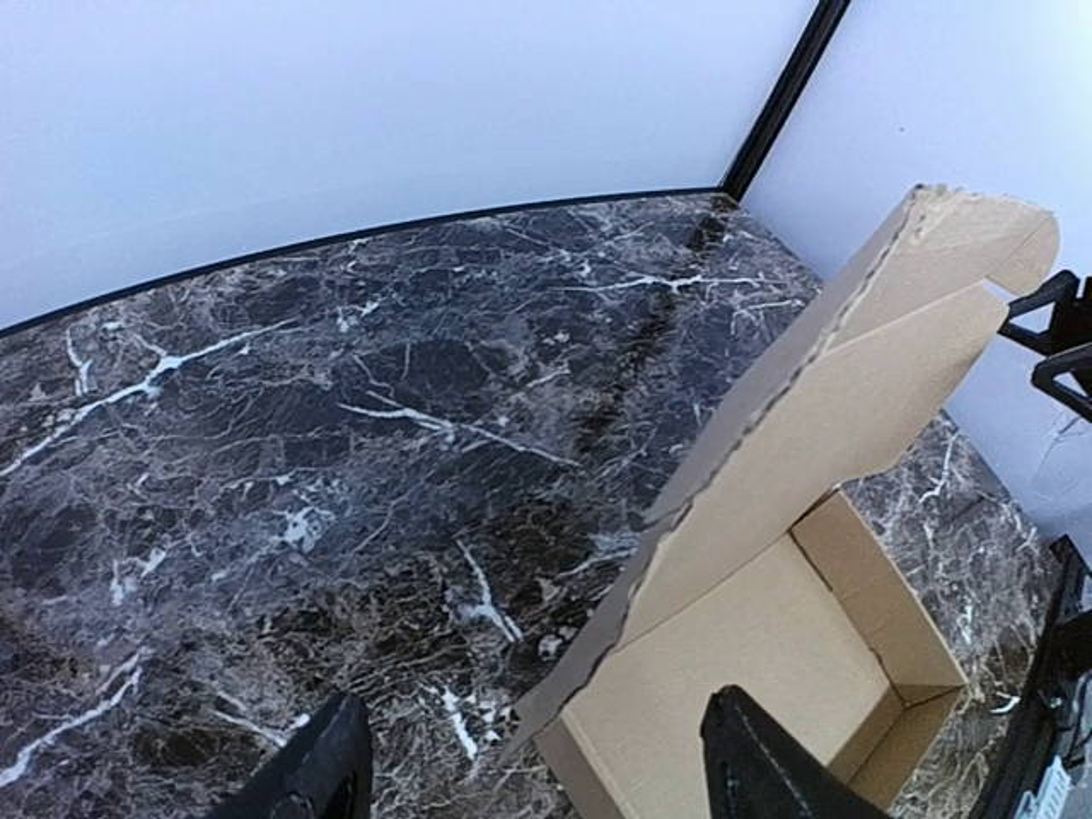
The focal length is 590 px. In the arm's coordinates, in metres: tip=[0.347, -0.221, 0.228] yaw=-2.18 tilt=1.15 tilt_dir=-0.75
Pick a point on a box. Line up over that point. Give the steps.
Box: pixel (760, 587)
Going straight down, the gripper lands at: (419, 787)
Error right in the image ~ 0.228 m
Error up in the image ~ 0.133 m
Image right, in the arm's axes = (cos(yaw), sin(yaw)) = (cos(-2.18), sin(-2.18)) = (-0.572, -0.820)
Image up, in the arm's axes = (-sin(yaw), cos(yaw)) = (0.820, -0.572)
Move = error right * image right + error up * image up = 0.228 * (-0.572, -0.820) + 0.133 * (0.820, -0.572) = (-0.021, -0.263) m
Goal = tip + move = (0.347, -0.221) + (-0.021, -0.263) = (0.326, -0.484) m
Distance to move = sqrt((-0.021)**2 + (-0.263)**2) = 0.264 m
Already lined up (within 0.02 m)? 0.264 >= 0.02, so no
